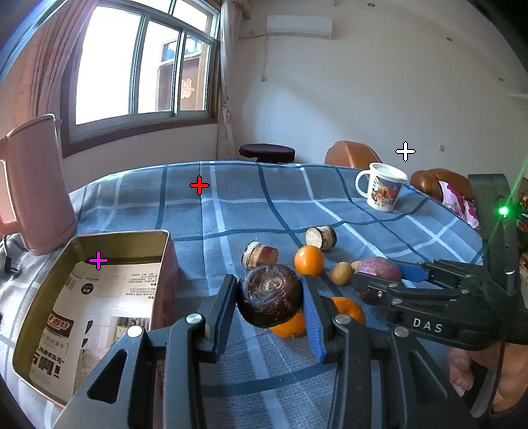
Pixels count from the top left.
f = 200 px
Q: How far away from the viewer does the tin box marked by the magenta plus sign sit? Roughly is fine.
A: Around 20 centimeters.
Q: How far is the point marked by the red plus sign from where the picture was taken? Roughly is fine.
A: Around 39 centimeters.
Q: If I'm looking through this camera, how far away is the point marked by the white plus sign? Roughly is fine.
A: Around 208 centimeters.
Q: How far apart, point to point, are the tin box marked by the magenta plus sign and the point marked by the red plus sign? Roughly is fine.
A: Around 24 centimeters.
